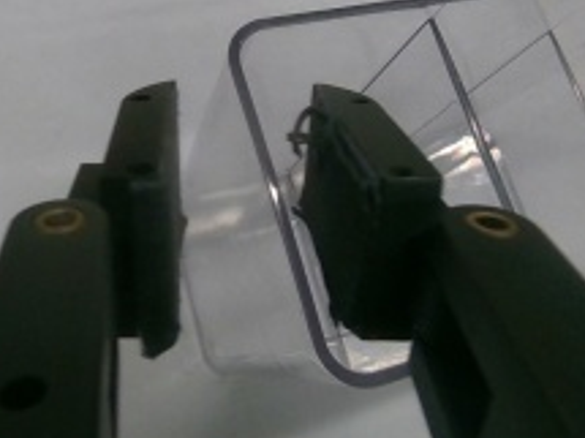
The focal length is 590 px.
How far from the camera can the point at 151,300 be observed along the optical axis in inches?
3.38

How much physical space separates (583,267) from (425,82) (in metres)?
0.09

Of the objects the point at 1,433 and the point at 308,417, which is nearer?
the point at 1,433

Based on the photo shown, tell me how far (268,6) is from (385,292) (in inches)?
6.23

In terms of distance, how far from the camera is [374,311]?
0.305 feet

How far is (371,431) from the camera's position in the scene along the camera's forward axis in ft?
0.63

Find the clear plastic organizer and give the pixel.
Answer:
(499, 137)

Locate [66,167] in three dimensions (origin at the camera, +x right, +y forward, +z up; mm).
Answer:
(-73, 182, 17)

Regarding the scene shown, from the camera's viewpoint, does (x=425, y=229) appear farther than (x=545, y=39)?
No

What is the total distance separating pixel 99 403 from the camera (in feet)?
0.17

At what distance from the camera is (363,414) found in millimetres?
192

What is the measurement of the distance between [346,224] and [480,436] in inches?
1.41

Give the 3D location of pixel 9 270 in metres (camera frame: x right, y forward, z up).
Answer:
(-0.033, 0.066, -0.006)

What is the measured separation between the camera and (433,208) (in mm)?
86

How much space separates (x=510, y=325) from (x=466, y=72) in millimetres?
188

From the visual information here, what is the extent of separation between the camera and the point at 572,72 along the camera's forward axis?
9.99 inches

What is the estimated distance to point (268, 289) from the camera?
0.19 m
